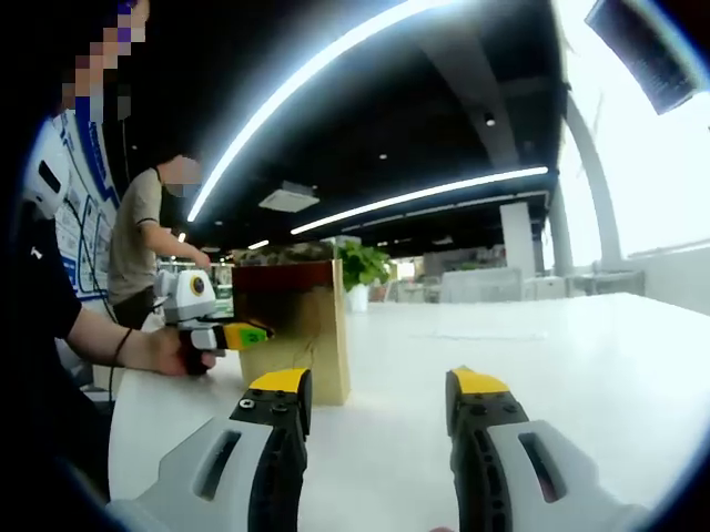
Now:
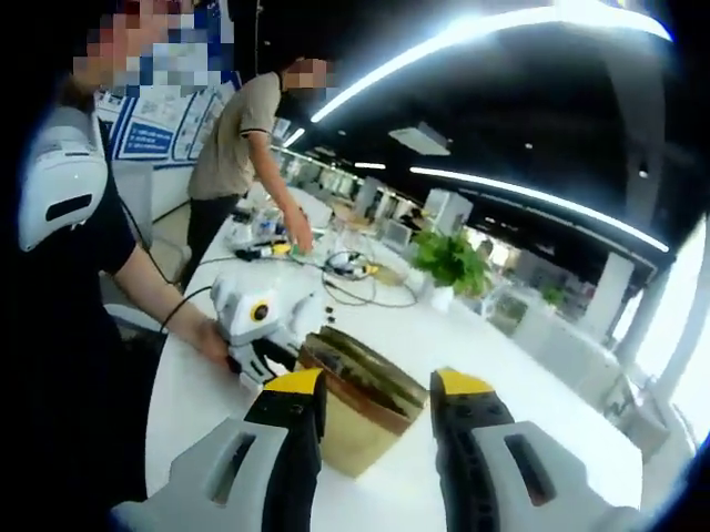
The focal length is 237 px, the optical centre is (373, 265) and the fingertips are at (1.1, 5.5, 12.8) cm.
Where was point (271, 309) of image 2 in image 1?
[206, 286]
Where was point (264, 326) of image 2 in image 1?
[204, 303]
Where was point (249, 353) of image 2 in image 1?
[197, 323]
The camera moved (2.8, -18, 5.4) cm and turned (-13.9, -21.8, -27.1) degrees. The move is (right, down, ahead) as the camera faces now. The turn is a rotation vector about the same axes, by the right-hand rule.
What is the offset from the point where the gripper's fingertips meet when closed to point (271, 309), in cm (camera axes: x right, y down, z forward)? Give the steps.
Match in image 1: (206, 286)
Lens distortion: too large to triangulate
Depth ≈ 26.1 cm
Right of the camera ≈ -12.3 cm
Down from the camera ≈ 5.4 cm
From the fingertips = (right, down, depth) − fingertips = (-12.3, 5.4, 26.1) − (1.1, 5.5, 12.8) = (-13.4, -0.1, 13.3) cm
Would closing now pinch that exact spot? no
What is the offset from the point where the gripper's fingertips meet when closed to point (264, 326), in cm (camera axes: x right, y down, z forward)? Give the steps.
Match in image 1: (204, 303)
Lens distortion: too large to triangulate
Depth ≈ 26.0 cm
Right of the camera ≈ -13.4 cm
Down from the camera ≈ 7.5 cm
From the fingertips = (right, down, depth) − fingertips = (-13.4, 7.5, 26.0) − (1.1, 5.5, 12.8) = (-14.5, 2.0, 13.2) cm
Would closing now pinch that exact spot? no
